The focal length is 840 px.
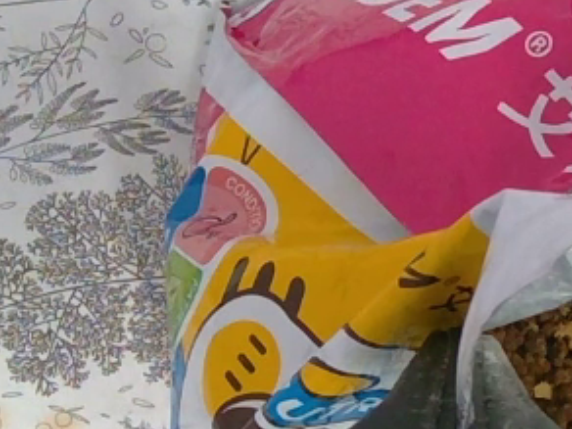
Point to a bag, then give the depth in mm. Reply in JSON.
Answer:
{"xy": [463, 91], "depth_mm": 194}

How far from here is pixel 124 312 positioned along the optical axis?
0.383 meters

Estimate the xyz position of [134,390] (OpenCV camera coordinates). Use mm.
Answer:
(-63, 77, 385)

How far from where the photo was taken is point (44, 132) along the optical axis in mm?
378

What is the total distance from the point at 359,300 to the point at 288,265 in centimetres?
3.0

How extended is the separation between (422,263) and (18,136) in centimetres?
26.8

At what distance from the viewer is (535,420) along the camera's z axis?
9.7 cm

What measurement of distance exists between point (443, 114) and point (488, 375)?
0.089 m

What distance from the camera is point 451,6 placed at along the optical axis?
0.221 metres

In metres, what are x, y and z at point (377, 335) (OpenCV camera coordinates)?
(0.018, 0.023, 0.159)

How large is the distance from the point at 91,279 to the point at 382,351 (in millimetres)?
242

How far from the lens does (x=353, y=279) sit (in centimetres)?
16.6

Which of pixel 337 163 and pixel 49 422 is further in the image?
pixel 49 422

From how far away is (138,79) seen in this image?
37.7 cm

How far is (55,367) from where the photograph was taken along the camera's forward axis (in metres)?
0.385

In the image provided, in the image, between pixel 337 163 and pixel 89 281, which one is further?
pixel 89 281

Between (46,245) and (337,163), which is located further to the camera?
(46,245)

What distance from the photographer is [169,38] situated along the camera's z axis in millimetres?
375
